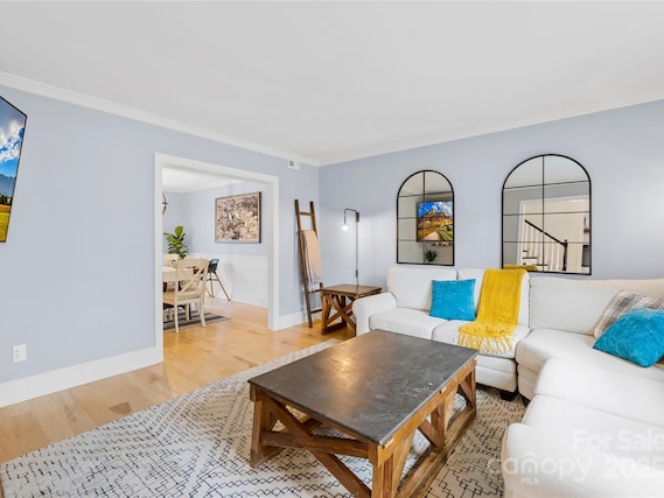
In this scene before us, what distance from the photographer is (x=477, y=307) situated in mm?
3057

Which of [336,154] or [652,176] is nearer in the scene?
[652,176]

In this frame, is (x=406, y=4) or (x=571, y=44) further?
(x=571, y=44)

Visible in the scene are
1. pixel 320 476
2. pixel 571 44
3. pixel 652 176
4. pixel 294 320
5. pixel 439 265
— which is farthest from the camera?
pixel 294 320

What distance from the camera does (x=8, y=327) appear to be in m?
2.26

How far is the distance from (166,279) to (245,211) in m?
2.13

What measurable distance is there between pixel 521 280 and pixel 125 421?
322 cm

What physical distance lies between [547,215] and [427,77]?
179 centimetres

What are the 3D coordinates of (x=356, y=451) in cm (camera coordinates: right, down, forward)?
(10, 83, 133)

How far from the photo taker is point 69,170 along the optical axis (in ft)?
8.22

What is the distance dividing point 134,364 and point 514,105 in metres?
4.06

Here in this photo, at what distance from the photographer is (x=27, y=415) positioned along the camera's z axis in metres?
2.12

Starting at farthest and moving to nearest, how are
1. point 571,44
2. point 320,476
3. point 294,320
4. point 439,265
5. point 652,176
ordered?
point 294,320 > point 439,265 > point 652,176 > point 571,44 > point 320,476

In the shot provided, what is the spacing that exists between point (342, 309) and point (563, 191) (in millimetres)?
2537

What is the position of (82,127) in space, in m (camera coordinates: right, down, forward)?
(-2.02, -0.98, 2.57)

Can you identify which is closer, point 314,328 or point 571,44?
point 571,44

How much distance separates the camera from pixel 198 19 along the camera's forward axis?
1705 mm

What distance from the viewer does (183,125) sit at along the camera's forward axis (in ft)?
10.5

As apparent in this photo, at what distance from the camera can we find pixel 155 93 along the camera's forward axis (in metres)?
2.53

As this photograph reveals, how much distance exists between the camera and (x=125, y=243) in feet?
9.32

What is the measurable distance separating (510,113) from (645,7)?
1349mm

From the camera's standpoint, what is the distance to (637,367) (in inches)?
75.4

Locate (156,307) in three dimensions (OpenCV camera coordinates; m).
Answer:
(-1.67, 0.56, 3.05)
